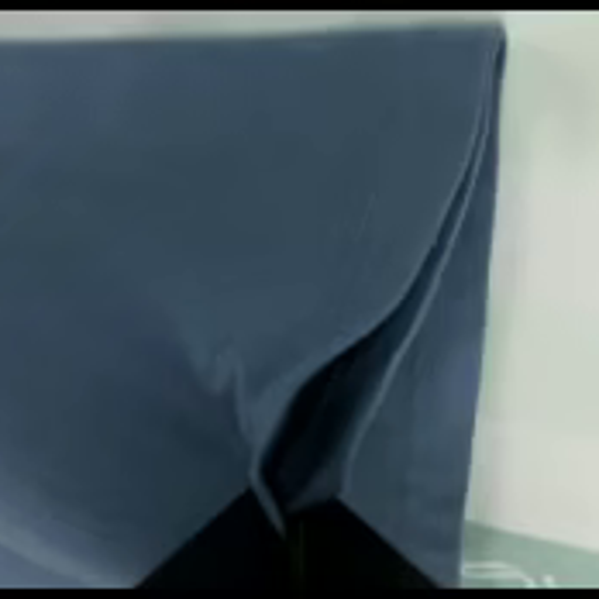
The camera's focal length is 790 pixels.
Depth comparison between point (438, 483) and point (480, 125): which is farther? Point (438, 483).
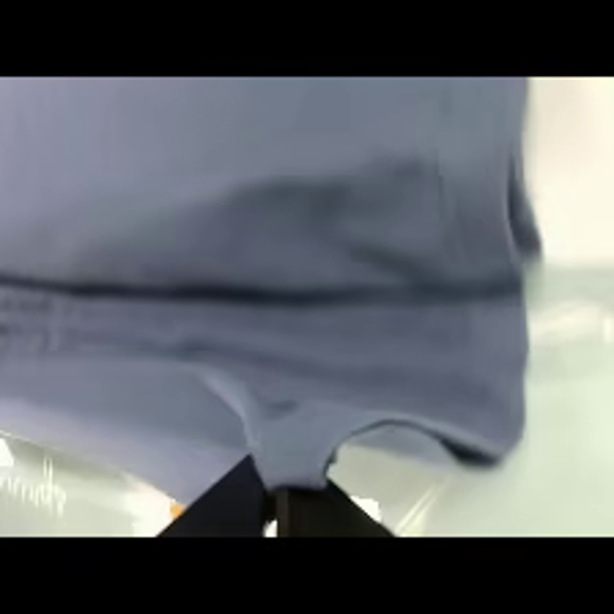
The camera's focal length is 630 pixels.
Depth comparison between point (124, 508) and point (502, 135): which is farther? Point (124, 508).
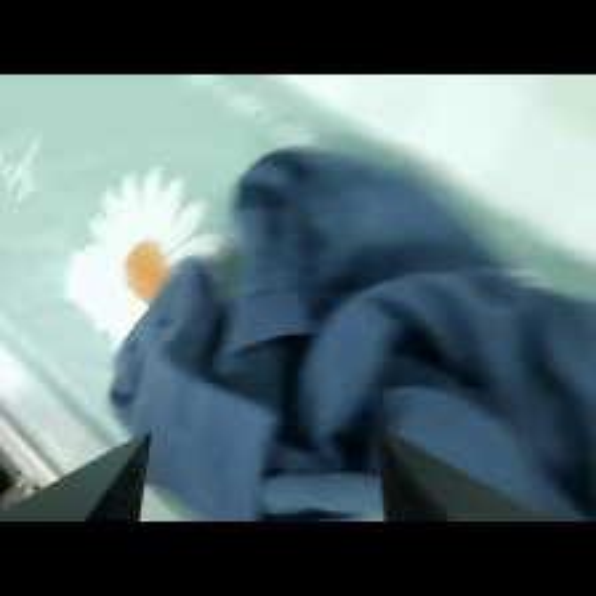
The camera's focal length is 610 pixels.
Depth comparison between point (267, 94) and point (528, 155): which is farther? Point (267, 94).
